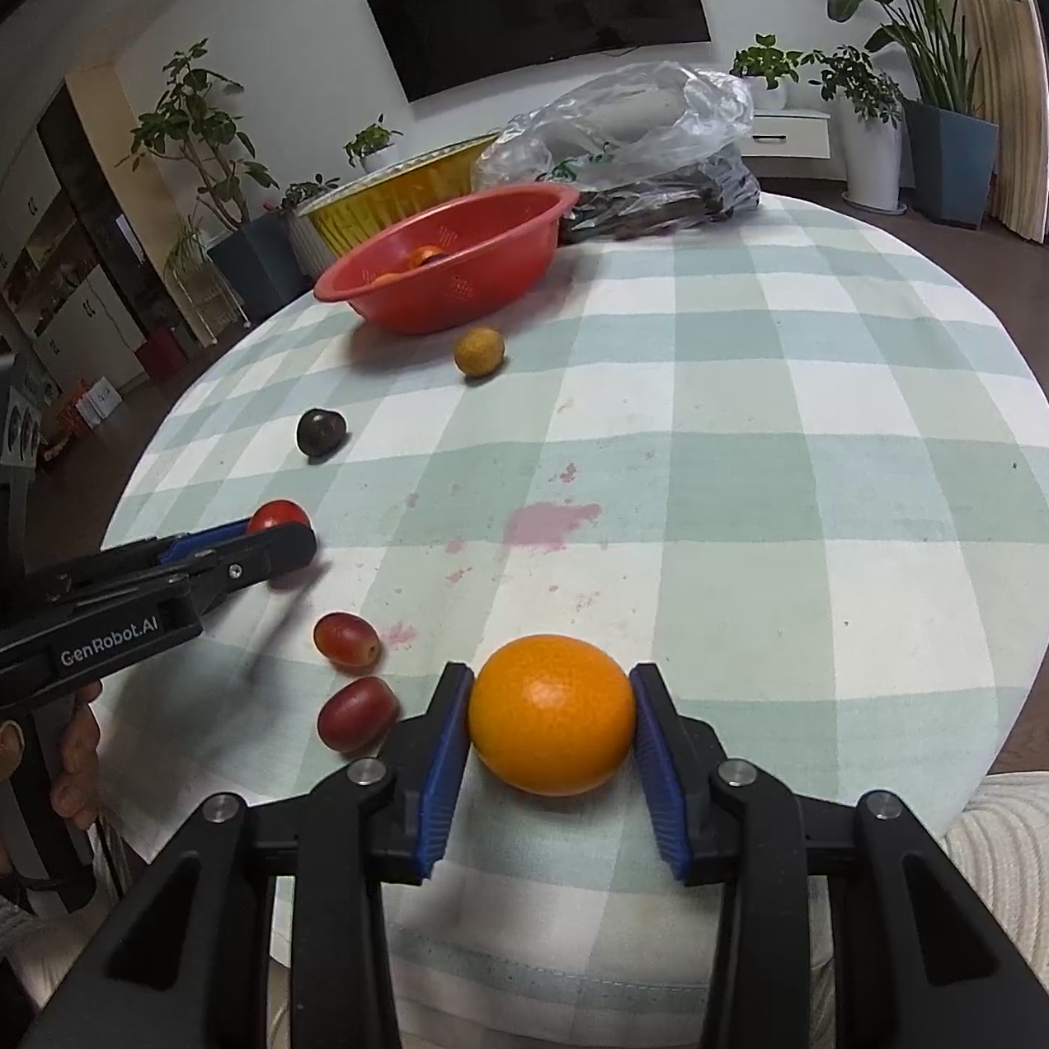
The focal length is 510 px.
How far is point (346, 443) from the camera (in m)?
0.255
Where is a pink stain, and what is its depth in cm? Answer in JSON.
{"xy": [545, 525], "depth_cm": 18.2}
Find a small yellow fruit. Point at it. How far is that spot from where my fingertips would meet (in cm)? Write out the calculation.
Where the fingertips would meet: pixel (553, 689), depth ≈ 12.9 cm
Small yellow fruit: pixel (481, 347), depth ≈ 24.1 cm
Ahead = object depth − fingertip depth = 24.1 − 12.9 = 11.2 cm
Right of the fingertips ≈ -3.6 cm
Down from the fingertips ≈ -13.9 cm
Total distance = √(ahead² + right² + down²) = √(11.2² + (-3.6)² + (-13.9)²) = 18.2 cm
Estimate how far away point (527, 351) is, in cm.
26.2
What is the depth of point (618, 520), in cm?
17.4
